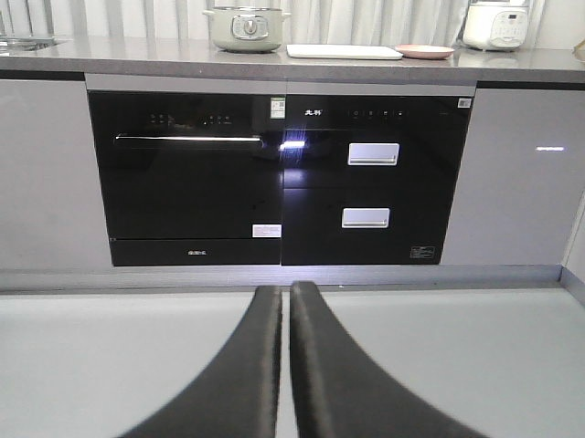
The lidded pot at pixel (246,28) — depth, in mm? 1457 mm
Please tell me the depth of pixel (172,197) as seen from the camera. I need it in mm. 1494 mm
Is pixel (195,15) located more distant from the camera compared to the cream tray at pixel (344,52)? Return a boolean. True
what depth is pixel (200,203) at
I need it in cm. 151.0 cm
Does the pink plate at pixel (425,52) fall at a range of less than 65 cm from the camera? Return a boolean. False
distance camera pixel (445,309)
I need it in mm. 1612 mm
